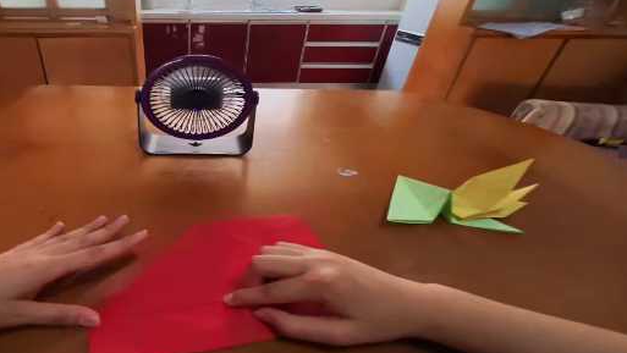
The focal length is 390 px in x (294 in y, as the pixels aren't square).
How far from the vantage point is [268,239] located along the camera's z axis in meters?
0.38

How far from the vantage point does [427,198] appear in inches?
19.31

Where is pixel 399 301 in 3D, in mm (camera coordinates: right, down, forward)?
(50, 106, 286)

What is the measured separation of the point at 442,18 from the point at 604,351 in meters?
2.21

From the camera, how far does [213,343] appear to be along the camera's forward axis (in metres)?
0.27

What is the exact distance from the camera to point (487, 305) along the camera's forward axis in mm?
307

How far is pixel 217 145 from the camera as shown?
0.56 m

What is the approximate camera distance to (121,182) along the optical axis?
43.9 cm

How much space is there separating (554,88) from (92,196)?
2387 mm

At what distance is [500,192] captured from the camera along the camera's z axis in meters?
0.48

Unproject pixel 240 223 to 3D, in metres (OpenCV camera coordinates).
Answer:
(-0.072, 0.063, 0.391)

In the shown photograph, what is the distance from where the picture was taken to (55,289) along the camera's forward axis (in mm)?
276

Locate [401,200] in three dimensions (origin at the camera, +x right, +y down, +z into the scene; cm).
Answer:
(8.9, 3.3, 48.3)

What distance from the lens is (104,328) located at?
9.90 inches
